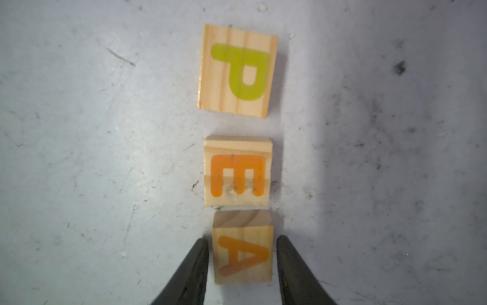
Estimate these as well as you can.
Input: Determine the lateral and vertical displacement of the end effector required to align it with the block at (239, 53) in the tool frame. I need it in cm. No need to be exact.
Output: 0 centimetres to the left, then 9 centimetres up.
